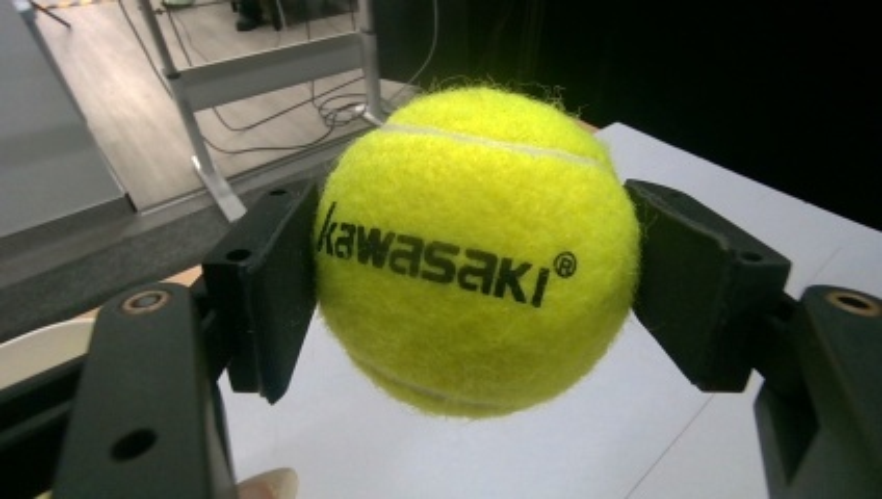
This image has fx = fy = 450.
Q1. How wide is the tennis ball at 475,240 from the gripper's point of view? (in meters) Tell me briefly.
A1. I'd put it at 0.068 m.

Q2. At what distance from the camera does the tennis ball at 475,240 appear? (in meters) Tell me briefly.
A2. The tennis ball at 475,240 sits about 0.084 m away.

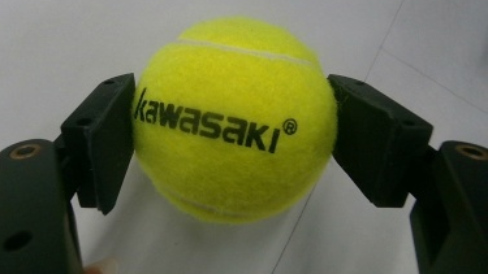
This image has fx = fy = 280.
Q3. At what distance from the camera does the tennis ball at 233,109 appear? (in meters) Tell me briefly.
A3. The tennis ball at 233,109 sits about 0.078 m away.

